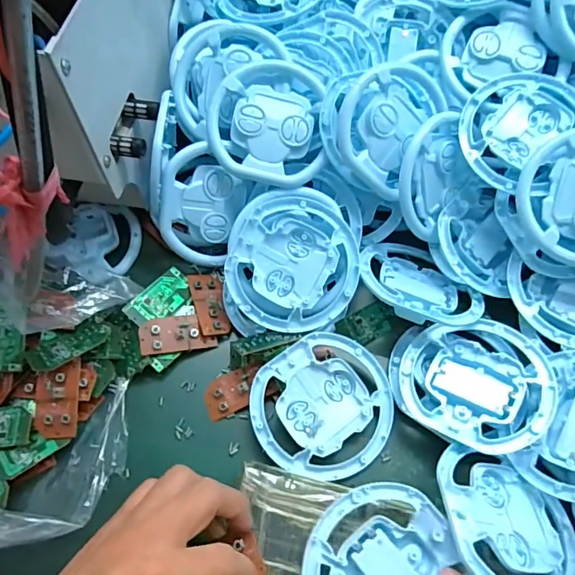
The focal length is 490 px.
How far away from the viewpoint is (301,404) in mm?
371

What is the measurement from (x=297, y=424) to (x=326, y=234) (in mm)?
150

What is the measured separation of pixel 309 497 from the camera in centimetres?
32.7

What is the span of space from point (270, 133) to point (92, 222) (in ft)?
0.59

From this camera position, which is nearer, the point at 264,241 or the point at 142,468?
the point at 142,468

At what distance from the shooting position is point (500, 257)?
416 mm

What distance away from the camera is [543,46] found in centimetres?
41.2

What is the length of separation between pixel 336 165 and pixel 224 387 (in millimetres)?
199

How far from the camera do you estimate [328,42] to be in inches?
16.45

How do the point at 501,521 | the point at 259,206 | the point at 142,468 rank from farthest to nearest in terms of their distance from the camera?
1. the point at 259,206
2. the point at 142,468
3. the point at 501,521

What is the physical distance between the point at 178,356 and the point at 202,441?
7.0 centimetres

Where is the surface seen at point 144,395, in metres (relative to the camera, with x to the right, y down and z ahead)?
(-0.112, 0.084, 0.385)

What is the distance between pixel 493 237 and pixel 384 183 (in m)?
0.11

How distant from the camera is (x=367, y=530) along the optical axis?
0.31 meters

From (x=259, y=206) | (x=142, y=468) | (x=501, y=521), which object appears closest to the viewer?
(x=501, y=521)

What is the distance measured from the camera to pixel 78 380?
37.2 cm

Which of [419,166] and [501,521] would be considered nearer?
[501,521]

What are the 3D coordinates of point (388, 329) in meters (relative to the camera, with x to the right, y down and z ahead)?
(0.084, 0.035, 0.413)

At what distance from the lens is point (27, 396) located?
14.72 inches

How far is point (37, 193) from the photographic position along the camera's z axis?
0.21 m

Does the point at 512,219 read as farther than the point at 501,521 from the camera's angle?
Yes

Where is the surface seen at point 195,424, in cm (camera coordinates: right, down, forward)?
(-7.0, 10.4, 37.5)

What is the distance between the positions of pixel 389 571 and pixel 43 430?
25.5 cm
